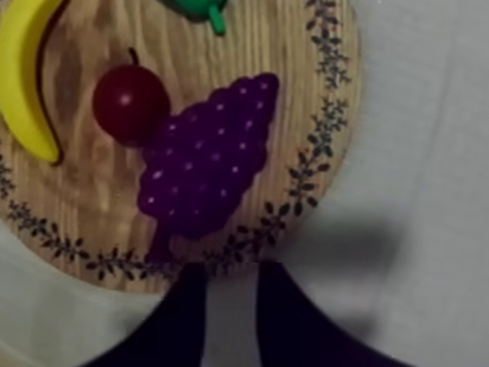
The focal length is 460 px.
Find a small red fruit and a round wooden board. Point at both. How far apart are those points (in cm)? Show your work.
Small red fruit: pixel (131, 96), depth ≈ 28.8 cm
Round wooden board: pixel (64, 203), depth ≈ 34.8 cm
Difference in the image plane ≈ 9.9 cm
Depth difference = 34.8 - 28.8 = 6.0 cm
Total distance = √(difference in the image plane² + depth difference²) = √(9.9² + 6.0²) = 11.6 cm
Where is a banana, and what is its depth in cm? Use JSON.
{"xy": [36, 1], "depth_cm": 32.0}
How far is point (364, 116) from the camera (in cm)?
30.4
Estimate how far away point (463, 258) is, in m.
0.29
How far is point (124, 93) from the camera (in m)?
0.29
